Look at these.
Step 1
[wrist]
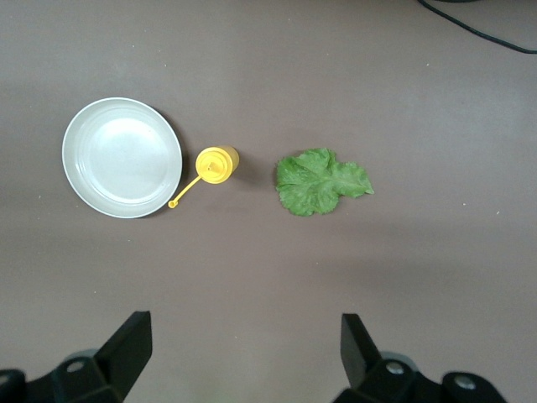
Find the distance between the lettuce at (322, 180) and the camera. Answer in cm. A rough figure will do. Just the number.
56
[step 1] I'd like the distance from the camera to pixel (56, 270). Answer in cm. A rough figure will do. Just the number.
60
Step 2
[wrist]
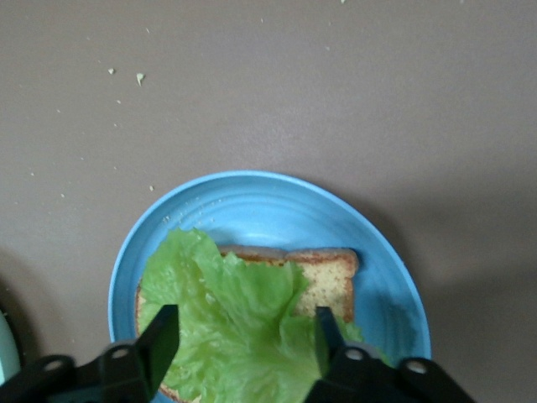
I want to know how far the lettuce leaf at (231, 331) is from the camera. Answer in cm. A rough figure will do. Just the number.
18
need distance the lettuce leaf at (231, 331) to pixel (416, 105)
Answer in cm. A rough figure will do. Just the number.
16
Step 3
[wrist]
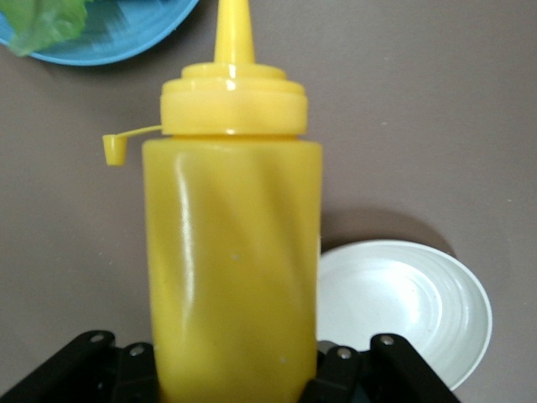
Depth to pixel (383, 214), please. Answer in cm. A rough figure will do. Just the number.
26
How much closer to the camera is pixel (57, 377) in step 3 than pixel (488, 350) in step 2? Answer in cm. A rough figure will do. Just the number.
10
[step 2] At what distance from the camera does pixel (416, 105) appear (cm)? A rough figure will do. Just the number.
18
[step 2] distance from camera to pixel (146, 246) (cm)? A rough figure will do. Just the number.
22
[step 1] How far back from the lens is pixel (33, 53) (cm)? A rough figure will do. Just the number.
53
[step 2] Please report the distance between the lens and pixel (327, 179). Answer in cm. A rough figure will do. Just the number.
20
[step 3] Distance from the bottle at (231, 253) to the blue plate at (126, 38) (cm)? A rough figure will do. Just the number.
19
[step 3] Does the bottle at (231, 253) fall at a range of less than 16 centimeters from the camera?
Yes
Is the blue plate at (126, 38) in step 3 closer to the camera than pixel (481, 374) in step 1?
Yes
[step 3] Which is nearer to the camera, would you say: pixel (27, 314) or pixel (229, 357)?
pixel (229, 357)
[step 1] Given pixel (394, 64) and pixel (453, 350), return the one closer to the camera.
pixel (394, 64)
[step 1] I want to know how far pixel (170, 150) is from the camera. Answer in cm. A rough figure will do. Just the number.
55
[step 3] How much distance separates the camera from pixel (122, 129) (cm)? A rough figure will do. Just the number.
24
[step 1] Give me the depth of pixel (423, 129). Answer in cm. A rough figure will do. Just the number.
55
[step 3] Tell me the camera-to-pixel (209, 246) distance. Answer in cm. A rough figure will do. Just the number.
7
